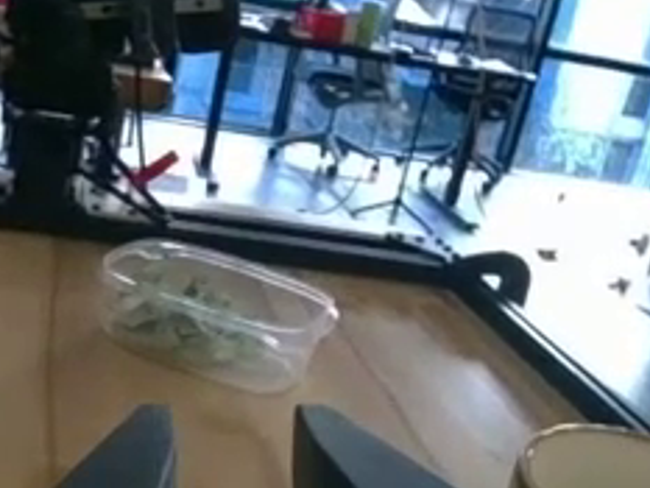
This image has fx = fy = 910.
[request] What's the depth to the surface at (193, 255)? (Unit: feet)
[reply] 2.0 ft
[request] closer to camera: the surface at (313, 191) or the surface at (523, 202)?
[reply] The surface at (313, 191)
[request] In terms of distance to the camera, which is greater: the surface at (269, 230) or the surface at (308, 115)?
[reply] The surface at (308, 115)
[request] Say the depth of the surface at (620, 115). (Unit: feet)
[reply] 16.2 ft
[request] Say the depth of the surface at (506, 232). (Unit: feet)
[reply] 14.9 ft
[request] If you stretched a string from the surface at (269, 230) straight to the surface at (193, 255), how long would it be? (Unit: feet)
[reply] 0.8 ft
